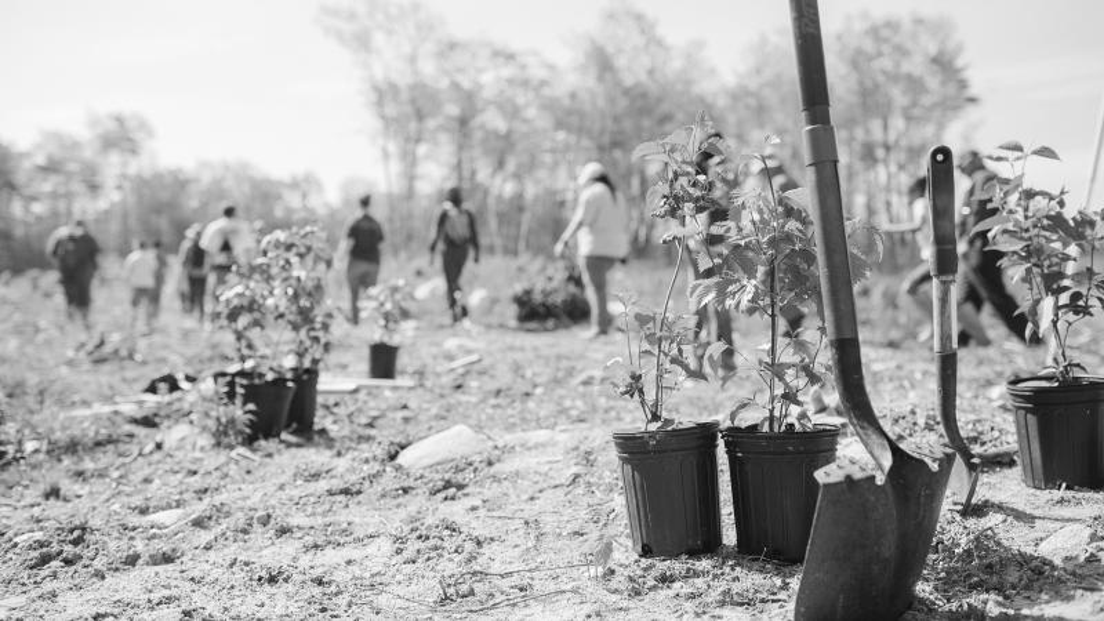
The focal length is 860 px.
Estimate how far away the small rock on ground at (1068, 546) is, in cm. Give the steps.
Edges: (1036, 548), (1092, 540)
Real size ≈ 18.2 cm
Size in the image = sqrt((1092 - 1036)^2 + (548 - 540)^2) = 57 px
Distance = focal length * real size / size in the image = 860 * 18.2 / 57 = 274.6 cm
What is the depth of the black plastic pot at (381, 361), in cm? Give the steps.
Edges: (384, 342), (384, 379)
Real size ≈ 35.3 cm
Size in the image = 379 - 342 = 37 px
Distance = focal length * real size / size in the image = 860 * 35.3 / 37 = 820.5 cm
